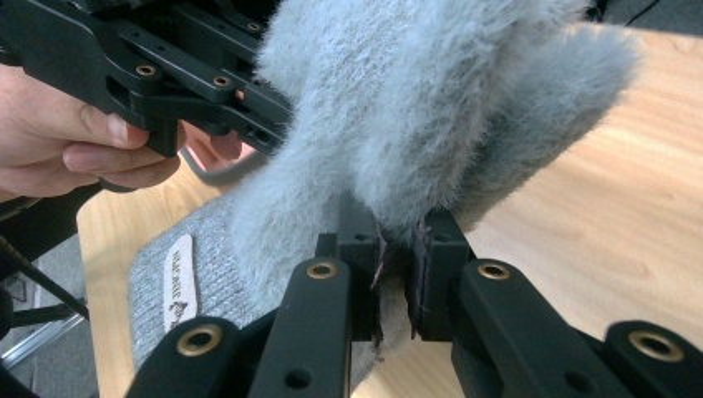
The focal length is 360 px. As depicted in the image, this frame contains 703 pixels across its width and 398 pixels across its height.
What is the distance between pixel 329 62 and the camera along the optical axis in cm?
10.8

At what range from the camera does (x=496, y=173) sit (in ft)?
0.30

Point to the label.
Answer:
[179,282]

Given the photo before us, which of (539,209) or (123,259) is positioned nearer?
(539,209)

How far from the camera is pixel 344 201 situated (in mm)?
115

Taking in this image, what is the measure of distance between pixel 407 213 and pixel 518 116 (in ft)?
0.11

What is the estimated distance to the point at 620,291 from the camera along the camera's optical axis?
0.22 meters

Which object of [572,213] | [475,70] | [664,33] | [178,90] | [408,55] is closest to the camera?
[475,70]

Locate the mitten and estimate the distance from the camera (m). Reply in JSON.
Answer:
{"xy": [431, 108], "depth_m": 0.094}

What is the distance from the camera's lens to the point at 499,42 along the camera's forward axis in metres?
0.07

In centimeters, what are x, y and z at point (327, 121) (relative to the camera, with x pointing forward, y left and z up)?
(11.2, 0.7, 2.4)

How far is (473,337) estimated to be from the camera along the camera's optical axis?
69mm

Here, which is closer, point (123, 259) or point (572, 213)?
point (572, 213)

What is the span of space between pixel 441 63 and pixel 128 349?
13.90 inches

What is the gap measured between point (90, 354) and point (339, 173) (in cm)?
143.8

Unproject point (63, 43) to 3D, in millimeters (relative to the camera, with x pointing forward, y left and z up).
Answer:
(119, 95, 51)

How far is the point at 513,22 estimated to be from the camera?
0.07 m

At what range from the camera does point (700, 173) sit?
0.835ft
